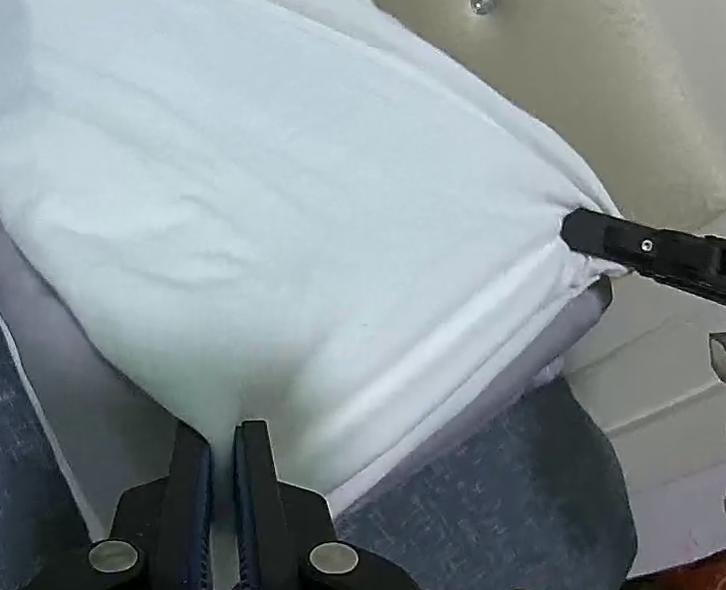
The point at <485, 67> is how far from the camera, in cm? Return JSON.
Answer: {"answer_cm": 45.4}
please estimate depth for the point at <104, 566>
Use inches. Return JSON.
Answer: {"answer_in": 2.9}
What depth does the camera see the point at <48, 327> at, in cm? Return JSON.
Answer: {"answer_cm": 14.1}
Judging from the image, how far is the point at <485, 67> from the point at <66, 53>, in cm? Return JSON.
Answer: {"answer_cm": 34.8}
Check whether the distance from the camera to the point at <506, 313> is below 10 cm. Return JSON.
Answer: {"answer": false}
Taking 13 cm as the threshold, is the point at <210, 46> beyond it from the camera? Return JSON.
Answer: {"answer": true}
